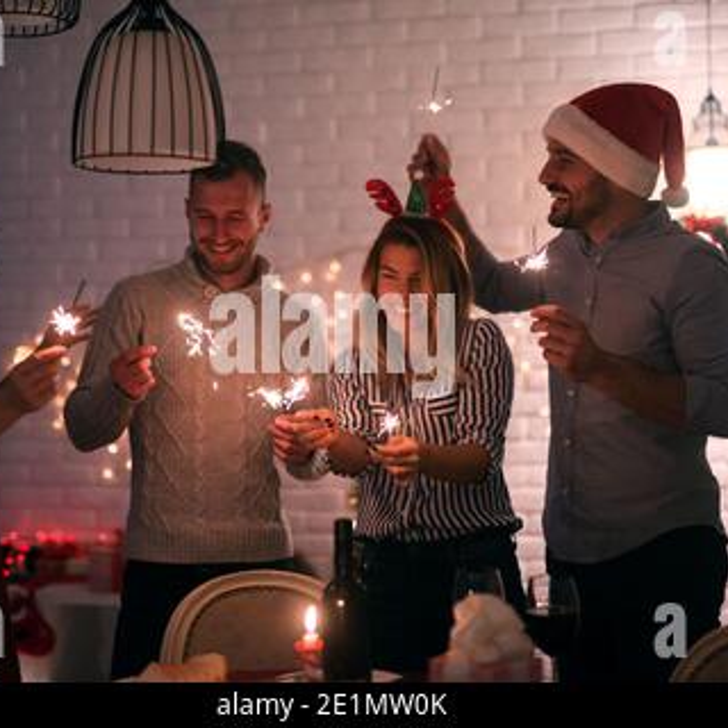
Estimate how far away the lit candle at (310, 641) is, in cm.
232.4
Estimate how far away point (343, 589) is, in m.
2.309
